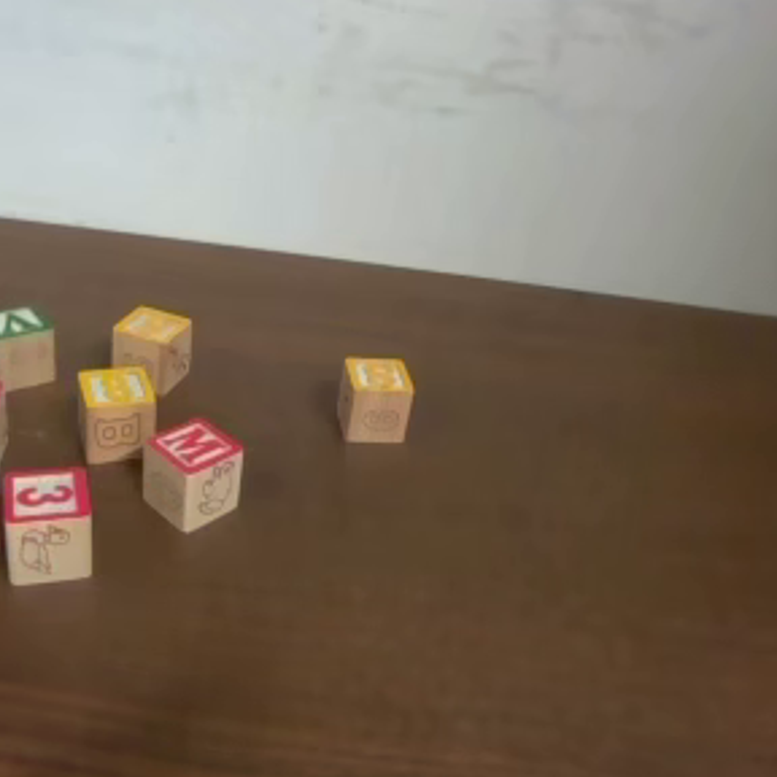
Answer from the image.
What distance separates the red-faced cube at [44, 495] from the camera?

roughly 32.5 cm

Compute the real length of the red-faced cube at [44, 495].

roughly 4.1 cm

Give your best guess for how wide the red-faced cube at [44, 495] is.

roughly 2.9 cm

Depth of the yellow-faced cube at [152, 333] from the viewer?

roughly 43.9 cm

